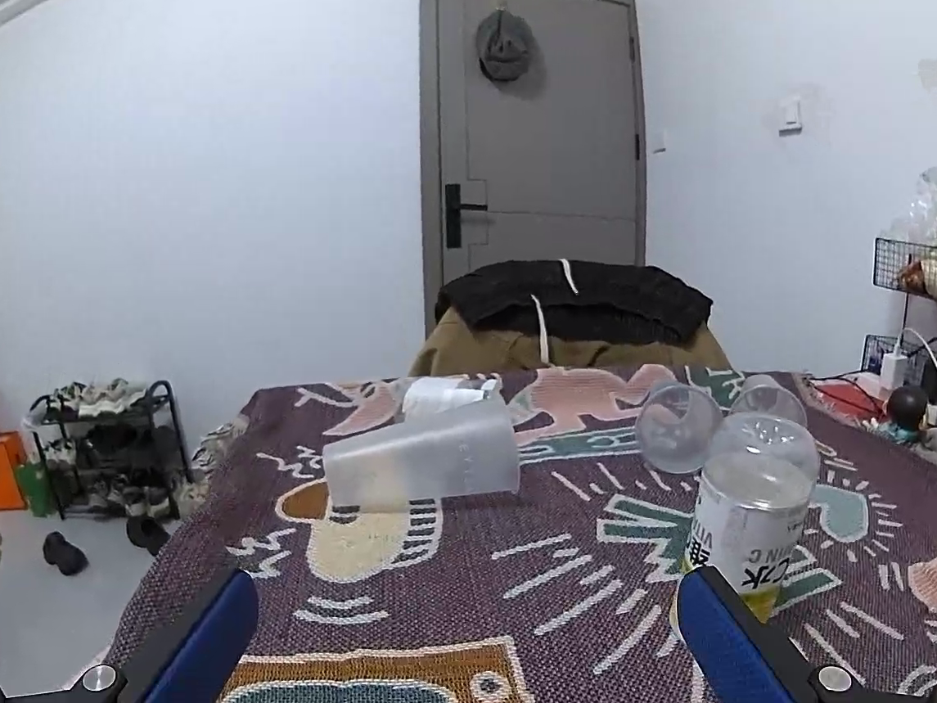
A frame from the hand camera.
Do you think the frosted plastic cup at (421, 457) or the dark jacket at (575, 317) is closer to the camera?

the frosted plastic cup

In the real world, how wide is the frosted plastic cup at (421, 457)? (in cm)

~6.7cm

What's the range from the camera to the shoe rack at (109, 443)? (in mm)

~1565mm

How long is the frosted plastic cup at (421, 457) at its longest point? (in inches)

~6.0in

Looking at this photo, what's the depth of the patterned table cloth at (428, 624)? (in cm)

~28.5cm

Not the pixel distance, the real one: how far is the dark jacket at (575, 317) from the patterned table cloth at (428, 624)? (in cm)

~68.3cm

